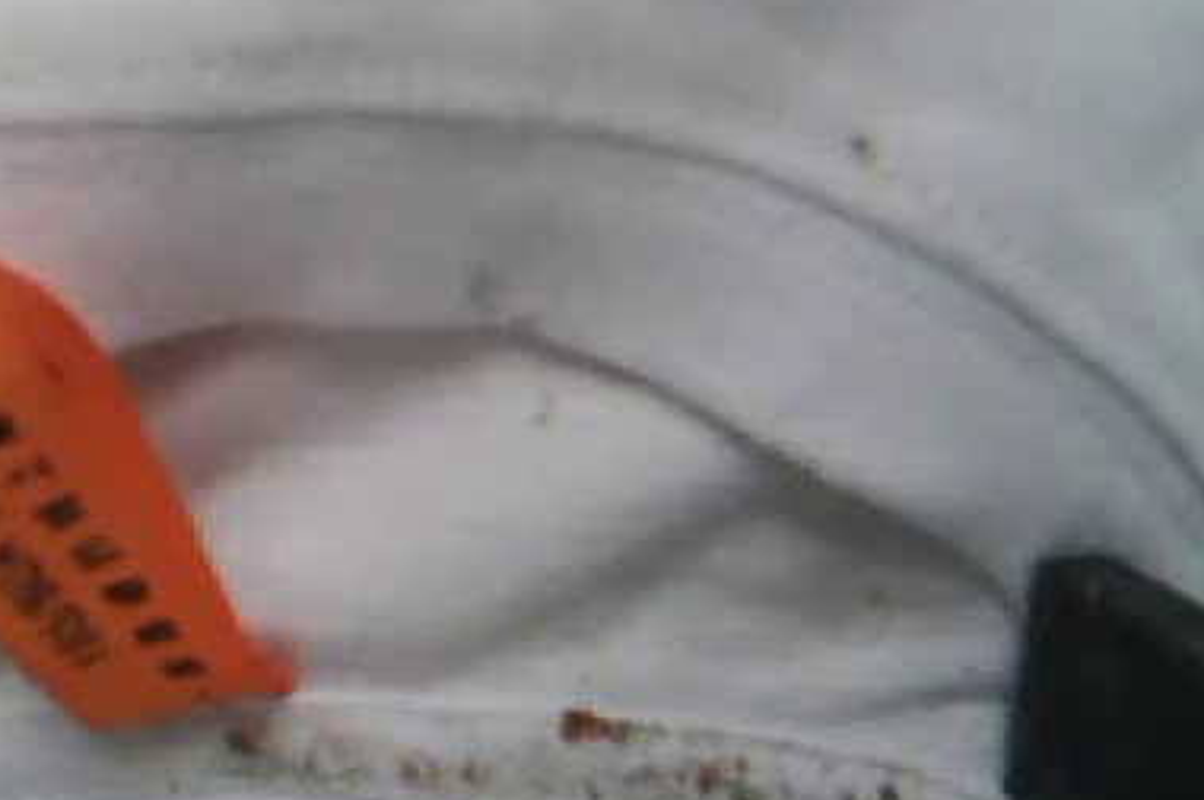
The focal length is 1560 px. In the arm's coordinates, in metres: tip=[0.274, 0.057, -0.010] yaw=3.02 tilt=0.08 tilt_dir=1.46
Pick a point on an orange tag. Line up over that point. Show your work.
Orange tag: at (93, 598)
Going straight down, the gripper lands at: (409, 682)
Gap right in the image ≈ -0.022 m
Gap up in the image ≈ 0.012 m
Image right, in the arm's axes = (cos(yaw), sin(yaw)) = (cos(3.02), sin(3.02)) = (-0.993, 0.121)
Image up, in the arm's axes = (-sin(yaw), cos(yaw)) = (-0.121, -0.993)
Move = gap right × image right + gap up × image up = -0.022 × (-0.993, 0.121) + 0.012 × (-0.121, -0.993) = (0.020, -0.015) m
New position = tip + move = (0.274, 0.057) + (0.020, -0.015) = (0.294, 0.042) m
Distance to move = √(0.020² + (-0.015)²) = 0.025 m
Lined up to begin with (within 0.02 m)? 0.025 ≥ 0.02, so no
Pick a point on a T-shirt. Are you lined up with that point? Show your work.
T-shirt: at (694, 112)
Going straight down, the gripper lands at: (409, 682)
Gap right in the image ≈ 0.018 m
Gap up in the image ≈ 0.047 m
Image right, in the arm's axes = (cos(yaw), sin(yaw)) = (cos(3.02), sin(3.02)) = (-0.993, 0.121)
Image up, in the arm's axes = (-sin(yaw), cos(yaw)) = (-0.121, -0.993)
Move = gap right × image right + gap up × image up = 0.018 × (-0.993, 0.121) + 0.047 × (-0.121, -0.993) = (-0.024, -0.044) m
New position = tip + move = (0.274, 0.057) + (-0.024, -0.044) = (0.250, 0.013) m
Distance to move = √((-0.024)² + (-0.044)²) = 0.050 m
Lined up (within 0.02 m)? 0.050 ≥ 0.02, so no
